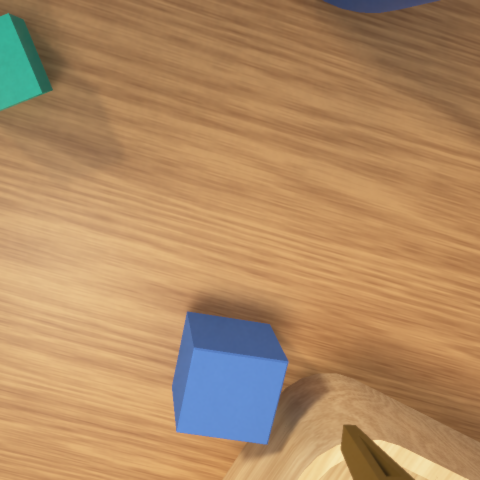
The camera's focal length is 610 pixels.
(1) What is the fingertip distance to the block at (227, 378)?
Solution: Roughly 8.4 centimetres.
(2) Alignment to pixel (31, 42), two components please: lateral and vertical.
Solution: Left 4.3 centimetres and up 9.5 centimetres.
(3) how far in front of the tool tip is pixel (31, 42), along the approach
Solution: Roughly 10.4 centimetres.
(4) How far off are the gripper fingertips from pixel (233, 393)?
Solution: Roughly 8.7 centimetres.
